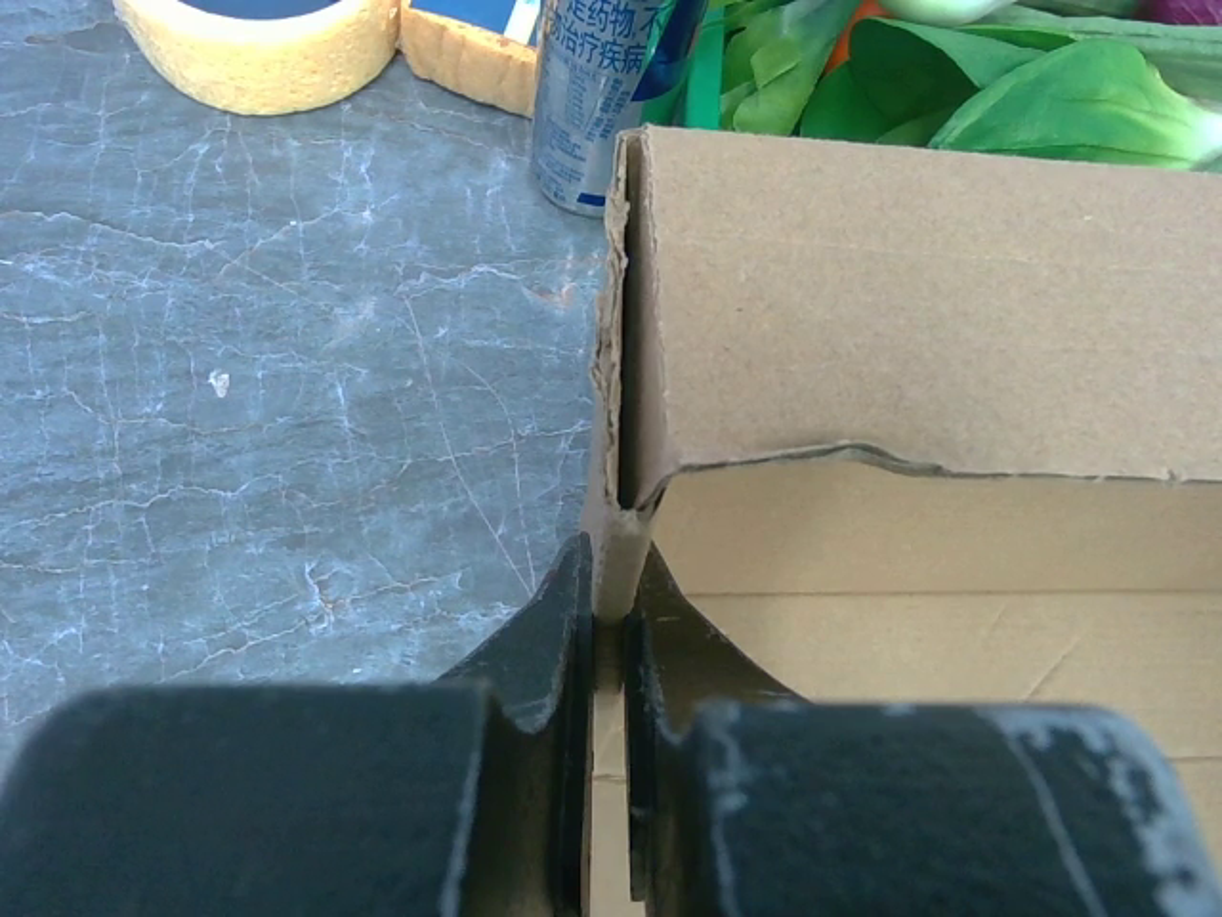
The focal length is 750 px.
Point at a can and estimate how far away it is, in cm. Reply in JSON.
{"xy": [613, 56], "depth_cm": 23.1}
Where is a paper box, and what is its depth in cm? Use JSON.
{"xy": [909, 383], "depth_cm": 8.2}
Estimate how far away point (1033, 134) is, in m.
0.257
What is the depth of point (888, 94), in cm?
29.1
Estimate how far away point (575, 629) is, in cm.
10.4
